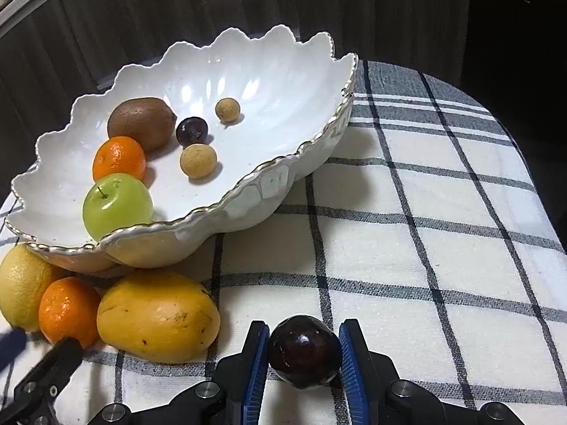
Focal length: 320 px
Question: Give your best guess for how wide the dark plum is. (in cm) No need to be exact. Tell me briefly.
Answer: 3cm, roughly.

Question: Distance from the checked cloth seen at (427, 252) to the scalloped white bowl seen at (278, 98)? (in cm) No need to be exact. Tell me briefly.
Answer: They're about 19cm apart.

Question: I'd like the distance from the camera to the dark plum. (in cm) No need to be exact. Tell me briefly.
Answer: Looks like 10cm.

